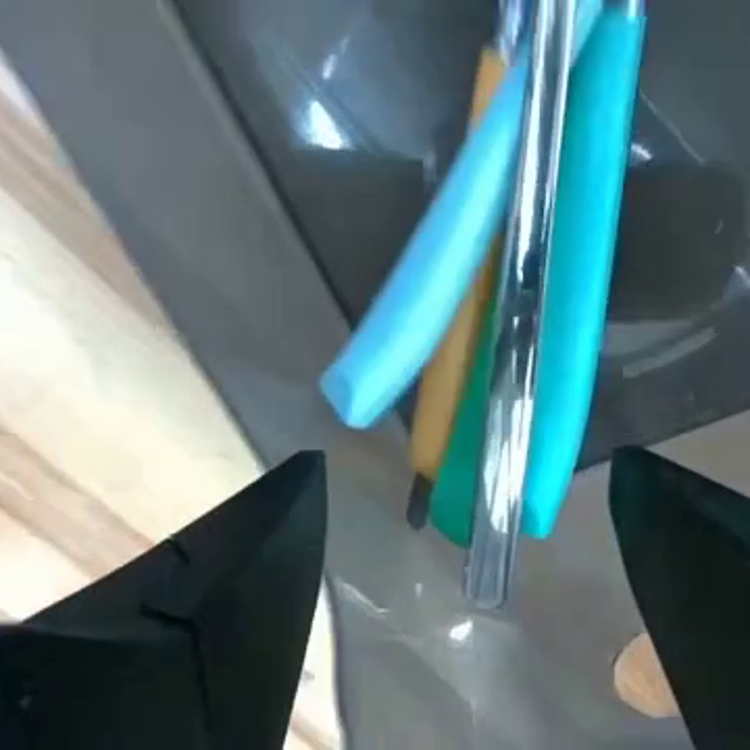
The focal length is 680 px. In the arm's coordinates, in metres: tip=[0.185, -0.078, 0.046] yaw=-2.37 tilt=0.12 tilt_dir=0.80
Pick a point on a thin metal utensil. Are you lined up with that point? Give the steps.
Thin metal utensil: at (517, 303)
Where the gripper would land: (488, 438)
Gap right in the image: about 0.005 m
Gap up in the image: about 0.025 m
Image right, in the arm's axes = (cos(yaw), sin(yaw)) = (cos(-2.37), sin(-2.37)) = (-0.717, -0.697)
Image up, in the arm's axes = (-sin(yaw), cos(yaw)) = (0.697, -0.717)
Move = gap right * image right + gap up * image up = 0.005 * (-0.717, -0.697) + 0.025 * (0.697, -0.717) = (0.014, -0.021) m
New position = tip + move = (0.185, -0.078) + (0.014, -0.021) = (0.199, -0.099) m
Length of the move = sqrt(0.014^2 + (-0.021)^2) = 0.025 m
Lined up (within 0.02 m)? 0.025 >= 0.02, so no
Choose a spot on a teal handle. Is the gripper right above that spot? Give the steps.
Teal handle: at (596, 136)
Where the gripper would land: (488, 438)
Gap right in the image: about 0.016 m
Gap up in the image: about 0.053 m
Image right, in the arm's axes = (cos(yaw), sin(yaw)) = (cos(-2.37), sin(-2.37)) = (-0.717, -0.697)
Image up, in the arm's axes = (-sin(yaw), cos(yaw)) = (0.697, -0.717)
Move = gap right * image right + gap up * image up = 0.016 * (-0.717, -0.697) + 0.053 * (0.697, -0.717) = (0.025, -0.049) m
New position = tip + move = (0.185, -0.078) + (0.025, -0.049) = (0.210, -0.127) m
Length of the move = sqrt(0.025^2 + (-0.049)^2) = 0.055 m
Lined up (within 0.02 m)? 0.055 >= 0.02, so no
